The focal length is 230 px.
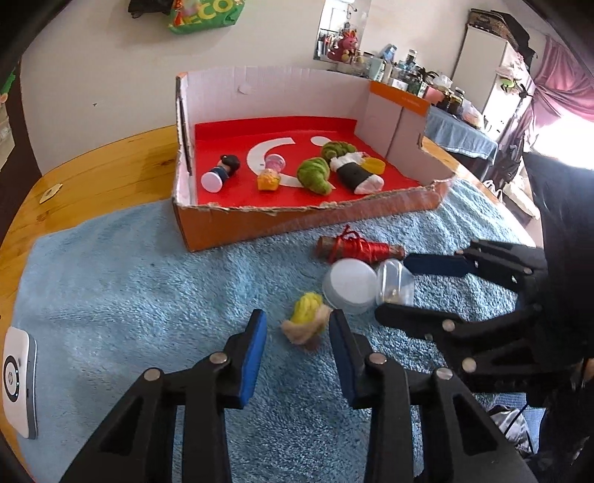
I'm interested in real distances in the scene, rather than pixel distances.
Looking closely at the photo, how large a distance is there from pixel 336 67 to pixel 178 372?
5.052ft

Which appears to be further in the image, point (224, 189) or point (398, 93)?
point (398, 93)

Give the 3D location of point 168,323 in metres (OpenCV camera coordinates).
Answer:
(-0.082, 0.042, 0.124)

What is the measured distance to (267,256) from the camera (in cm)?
16.6

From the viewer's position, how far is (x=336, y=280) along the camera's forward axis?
149mm

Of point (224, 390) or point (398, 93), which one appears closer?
point (224, 390)

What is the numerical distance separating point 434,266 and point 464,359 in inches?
3.74

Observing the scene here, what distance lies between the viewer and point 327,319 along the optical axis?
0.129 meters

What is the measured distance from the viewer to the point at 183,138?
0.187 m

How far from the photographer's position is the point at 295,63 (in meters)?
0.936

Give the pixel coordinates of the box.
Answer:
[297, 220]

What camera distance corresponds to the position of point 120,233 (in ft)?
0.520

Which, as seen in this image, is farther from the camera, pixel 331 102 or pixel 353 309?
pixel 331 102

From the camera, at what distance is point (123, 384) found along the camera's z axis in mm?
91

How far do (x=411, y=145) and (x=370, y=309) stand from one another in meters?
0.238

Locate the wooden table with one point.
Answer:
(93, 163)

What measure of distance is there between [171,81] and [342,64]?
3.129 ft

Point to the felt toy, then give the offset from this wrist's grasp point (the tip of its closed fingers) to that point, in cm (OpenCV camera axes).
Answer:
(308,319), offset (0.6, 0.0, -0.5)

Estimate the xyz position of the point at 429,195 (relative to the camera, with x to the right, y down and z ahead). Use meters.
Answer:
(0.135, -0.064, 0.201)

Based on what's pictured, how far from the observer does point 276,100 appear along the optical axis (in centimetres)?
26.6
